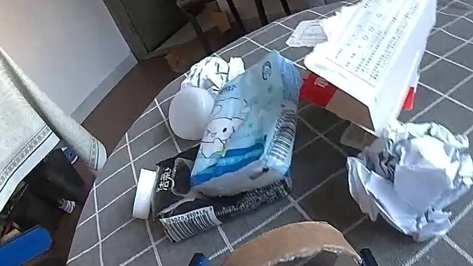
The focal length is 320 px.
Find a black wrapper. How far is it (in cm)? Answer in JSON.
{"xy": [204, 207], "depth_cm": 15.9}
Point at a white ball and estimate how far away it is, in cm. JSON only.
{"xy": [190, 112], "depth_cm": 22.3}
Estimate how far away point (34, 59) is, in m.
1.469
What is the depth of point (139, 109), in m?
1.605
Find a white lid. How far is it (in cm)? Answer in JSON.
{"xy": [144, 193], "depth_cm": 17.6}
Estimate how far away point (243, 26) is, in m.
1.732
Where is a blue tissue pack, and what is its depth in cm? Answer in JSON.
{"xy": [250, 133], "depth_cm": 15.3}
